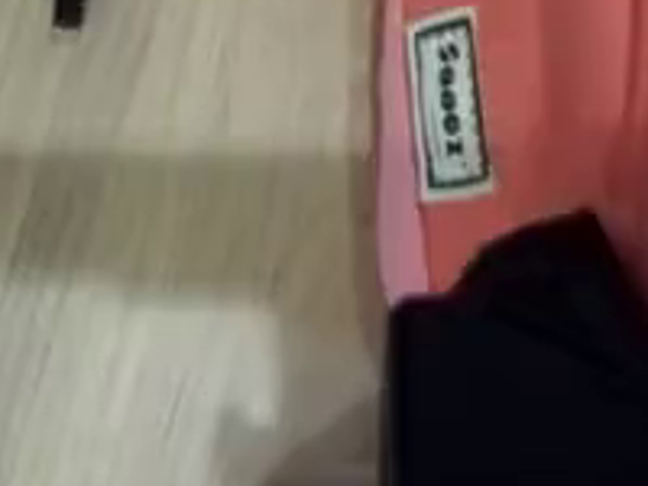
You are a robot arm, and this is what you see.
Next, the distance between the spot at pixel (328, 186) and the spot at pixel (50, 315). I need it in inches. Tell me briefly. Roughly 2.7 inches.
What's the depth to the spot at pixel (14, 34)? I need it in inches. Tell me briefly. Roughly 10.7 inches from the viewpoint.
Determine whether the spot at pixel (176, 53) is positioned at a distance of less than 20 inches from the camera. Yep
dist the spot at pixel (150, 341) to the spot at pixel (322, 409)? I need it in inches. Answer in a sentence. My estimate is 1.6 inches.
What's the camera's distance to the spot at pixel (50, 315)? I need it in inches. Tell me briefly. Approximately 10.6 inches.
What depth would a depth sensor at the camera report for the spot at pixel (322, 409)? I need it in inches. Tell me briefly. Depth: 10.7 inches.
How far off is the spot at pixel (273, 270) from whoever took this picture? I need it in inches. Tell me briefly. Maybe 10.7 inches.
